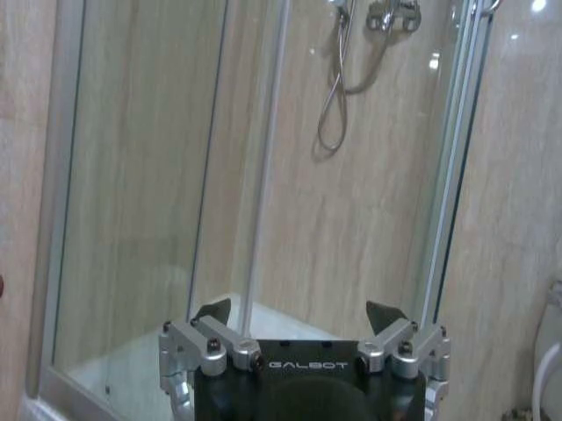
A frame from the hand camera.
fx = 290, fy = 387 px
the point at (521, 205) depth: 99.2cm
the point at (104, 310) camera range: 65.7cm
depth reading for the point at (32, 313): 59.5cm
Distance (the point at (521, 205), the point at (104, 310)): 128.2cm
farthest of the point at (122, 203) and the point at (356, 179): The point at (356, 179)
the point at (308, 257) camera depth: 121.6cm
